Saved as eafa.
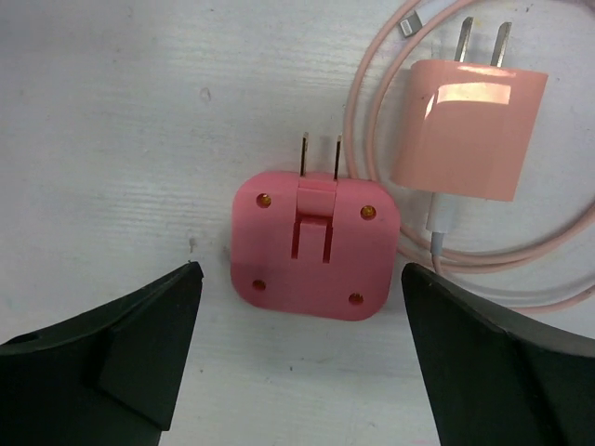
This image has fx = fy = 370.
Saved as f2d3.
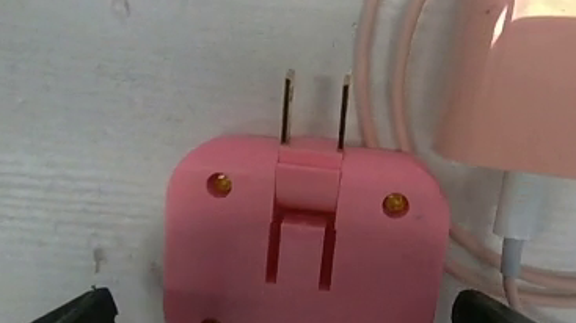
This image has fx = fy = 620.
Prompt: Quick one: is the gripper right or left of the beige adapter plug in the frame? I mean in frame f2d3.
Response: left

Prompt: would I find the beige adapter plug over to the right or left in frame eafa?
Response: right

